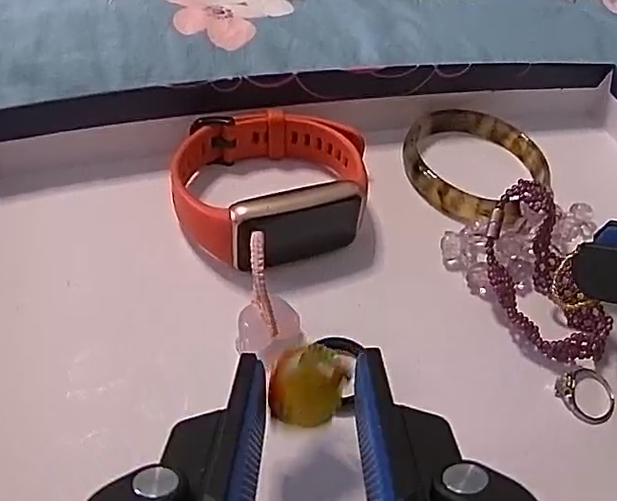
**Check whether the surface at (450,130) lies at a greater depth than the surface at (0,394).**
yes

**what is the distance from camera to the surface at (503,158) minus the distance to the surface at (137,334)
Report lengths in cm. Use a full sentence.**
From the viewpoint, the surface at (503,158) is farther than the surface at (137,334) by approximately 7 cm.

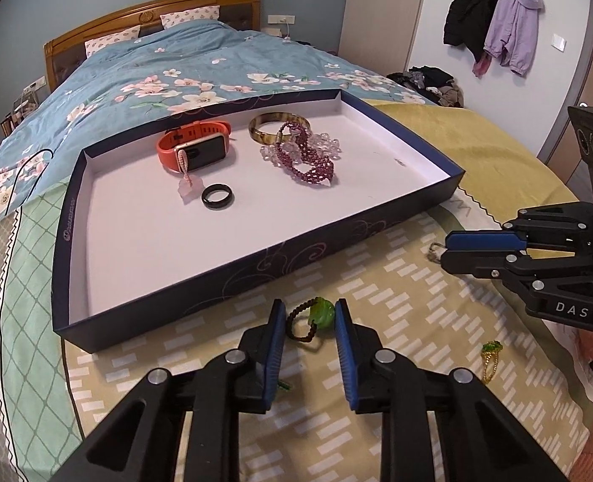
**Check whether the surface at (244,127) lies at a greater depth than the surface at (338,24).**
no

